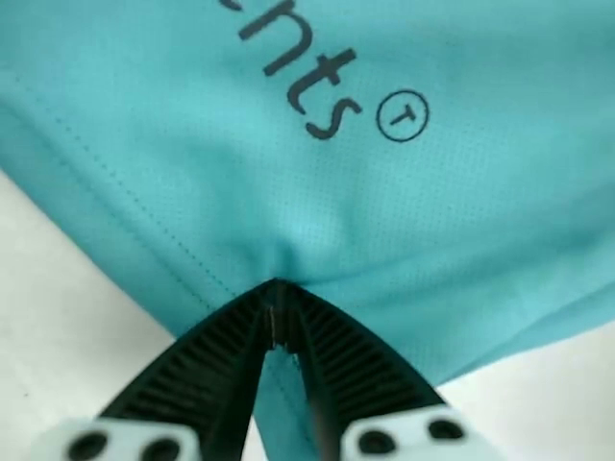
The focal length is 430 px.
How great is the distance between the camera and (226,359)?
9.4cm

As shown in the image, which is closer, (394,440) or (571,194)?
(394,440)

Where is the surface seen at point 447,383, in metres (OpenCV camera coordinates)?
(0.041, 0.045, 0.127)

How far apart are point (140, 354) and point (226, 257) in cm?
3.6

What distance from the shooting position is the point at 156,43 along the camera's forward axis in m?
0.103

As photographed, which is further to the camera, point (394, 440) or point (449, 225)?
point (449, 225)

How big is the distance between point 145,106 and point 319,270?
6.3cm

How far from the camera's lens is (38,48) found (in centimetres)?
10.2

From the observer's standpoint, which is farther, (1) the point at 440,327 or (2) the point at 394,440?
(1) the point at 440,327

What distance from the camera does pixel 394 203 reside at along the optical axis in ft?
0.383

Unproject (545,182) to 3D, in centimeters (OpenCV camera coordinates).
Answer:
(6.3, -1.2, 11.5)

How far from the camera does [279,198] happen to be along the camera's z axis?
11.7 cm

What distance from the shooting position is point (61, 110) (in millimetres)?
107

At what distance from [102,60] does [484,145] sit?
0.097 meters

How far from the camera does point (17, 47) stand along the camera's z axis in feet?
0.333

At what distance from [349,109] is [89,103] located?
6.4 cm

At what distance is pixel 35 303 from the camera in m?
0.115

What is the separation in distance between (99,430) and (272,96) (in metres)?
0.081

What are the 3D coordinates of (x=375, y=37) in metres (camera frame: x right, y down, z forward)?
(0.017, -0.047, 0.105)

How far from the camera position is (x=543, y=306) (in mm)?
122

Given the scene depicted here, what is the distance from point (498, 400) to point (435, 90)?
90 millimetres
